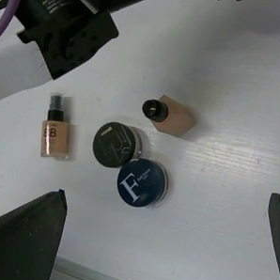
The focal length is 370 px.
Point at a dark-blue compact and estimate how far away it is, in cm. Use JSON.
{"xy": [141, 182], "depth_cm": 47.1}
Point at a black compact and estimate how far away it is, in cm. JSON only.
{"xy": [116, 142], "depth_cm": 49.1}
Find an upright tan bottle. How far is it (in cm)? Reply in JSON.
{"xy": [169, 113], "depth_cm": 41.9}
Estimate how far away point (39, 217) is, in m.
0.124
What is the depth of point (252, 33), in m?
0.460
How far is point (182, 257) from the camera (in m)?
0.468
